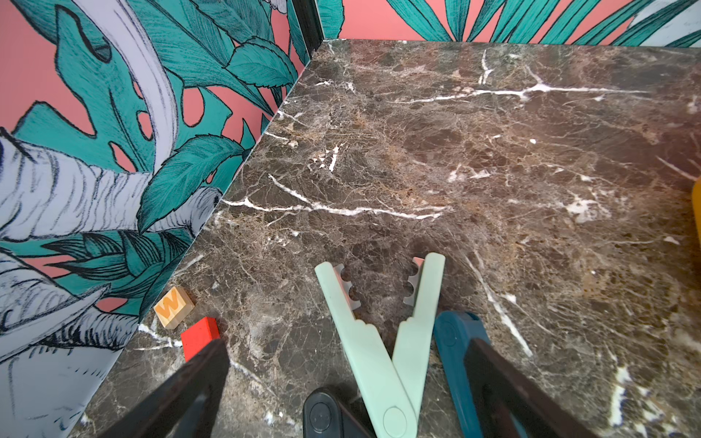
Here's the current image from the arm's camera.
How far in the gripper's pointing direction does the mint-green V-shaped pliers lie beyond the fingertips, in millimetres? 48
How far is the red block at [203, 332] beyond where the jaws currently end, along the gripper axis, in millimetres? 104
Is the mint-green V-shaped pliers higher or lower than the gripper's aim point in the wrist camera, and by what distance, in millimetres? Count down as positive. +99
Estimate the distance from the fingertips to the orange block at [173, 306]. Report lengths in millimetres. 251
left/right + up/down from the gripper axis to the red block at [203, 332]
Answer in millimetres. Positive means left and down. [+139, +121]
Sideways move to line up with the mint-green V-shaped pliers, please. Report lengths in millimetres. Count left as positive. -35
